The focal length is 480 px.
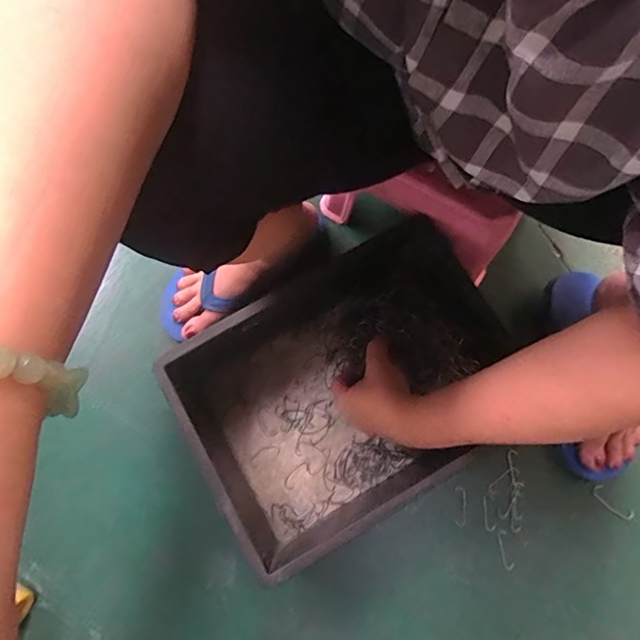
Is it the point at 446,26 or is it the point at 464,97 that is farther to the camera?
the point at 464,97

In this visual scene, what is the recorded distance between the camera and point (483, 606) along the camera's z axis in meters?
0.538

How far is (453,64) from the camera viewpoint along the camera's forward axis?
22.9cm

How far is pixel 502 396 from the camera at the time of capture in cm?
34.8

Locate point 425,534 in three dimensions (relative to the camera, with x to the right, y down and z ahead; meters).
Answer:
(0.124, 0.252, 0.561)

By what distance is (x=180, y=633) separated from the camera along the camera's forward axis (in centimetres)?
51.0

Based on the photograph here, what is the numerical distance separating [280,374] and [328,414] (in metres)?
0.078

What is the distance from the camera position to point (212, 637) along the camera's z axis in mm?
520

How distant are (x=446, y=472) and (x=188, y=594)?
0.314 meters

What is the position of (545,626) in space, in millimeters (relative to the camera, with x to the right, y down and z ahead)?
(254, 346, 538)

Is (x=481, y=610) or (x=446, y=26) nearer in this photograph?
(x=446, y=26)

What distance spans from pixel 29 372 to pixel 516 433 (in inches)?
12.34

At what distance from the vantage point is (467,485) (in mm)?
567

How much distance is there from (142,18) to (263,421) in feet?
1.557

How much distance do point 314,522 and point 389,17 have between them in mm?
499

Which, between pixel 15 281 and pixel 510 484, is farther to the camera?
pixel 510 484

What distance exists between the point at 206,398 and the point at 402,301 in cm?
26.1

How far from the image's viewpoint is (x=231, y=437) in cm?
57.2

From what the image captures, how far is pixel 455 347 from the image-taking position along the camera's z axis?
0.493m

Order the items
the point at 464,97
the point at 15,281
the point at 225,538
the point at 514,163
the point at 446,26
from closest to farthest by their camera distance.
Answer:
the point at 15,281, the point at 446,26, the point at 464,97, the point at 514,163, the point at 225,538

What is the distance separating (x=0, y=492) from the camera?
0.115 meters

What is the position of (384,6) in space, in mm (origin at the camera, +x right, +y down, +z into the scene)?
(30, -146, 222)

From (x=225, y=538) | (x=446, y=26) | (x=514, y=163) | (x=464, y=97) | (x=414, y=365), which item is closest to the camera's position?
(x=446, y=26)
